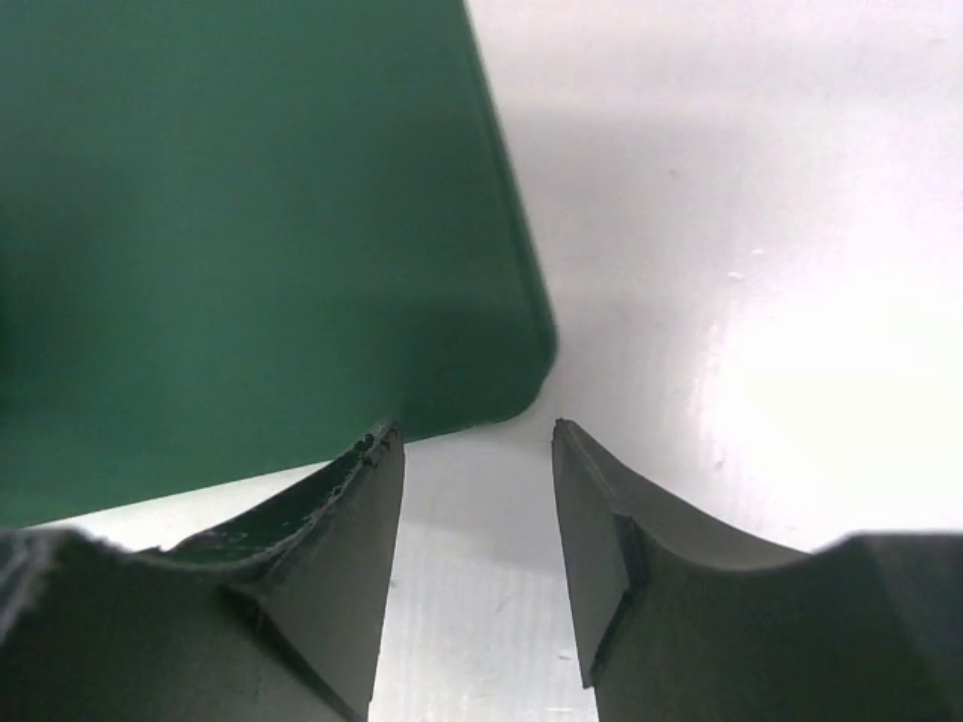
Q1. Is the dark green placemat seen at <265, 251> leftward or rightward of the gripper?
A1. left

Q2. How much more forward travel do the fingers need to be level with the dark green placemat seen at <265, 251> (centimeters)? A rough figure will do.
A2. 5 centimeters

